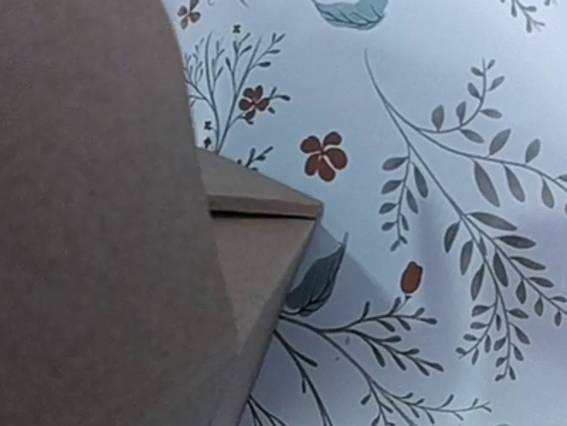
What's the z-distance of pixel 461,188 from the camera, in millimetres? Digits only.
130
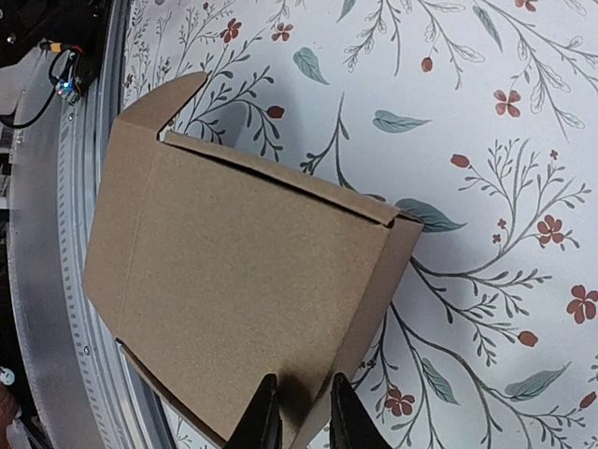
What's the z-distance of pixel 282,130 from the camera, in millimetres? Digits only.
167
